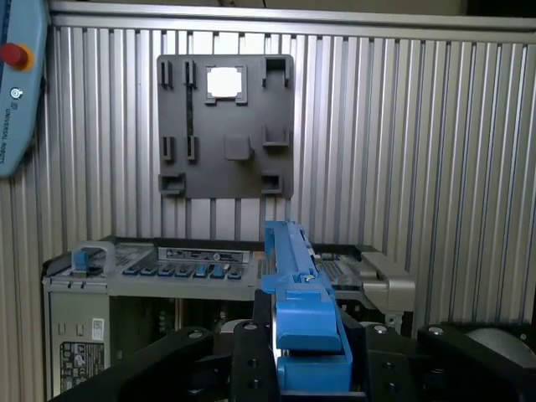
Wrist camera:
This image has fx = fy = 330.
Prompt: the plate @ (227,179) how wide
Use m. Number only.
Response: 0.206

Prompt: From the camera, how far is the plate @ (227,179), in m? Number only.
Response: 0.513

Prompt: Given the disk @ (293,277) and the case @ (85,336), return the one farther from the camera.
Response: case

